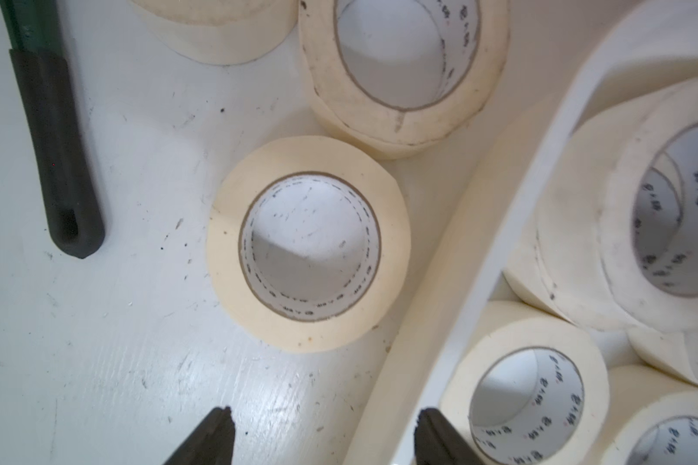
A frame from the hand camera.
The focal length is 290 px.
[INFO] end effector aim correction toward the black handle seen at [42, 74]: Left 15.4 centimetres / up 10.0 centimetres
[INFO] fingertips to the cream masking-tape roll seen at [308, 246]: Left 1.2 centimetres / up 0.4 centimetres / forward 12.0 centimetres
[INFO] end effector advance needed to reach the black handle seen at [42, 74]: 12.0 centimetres
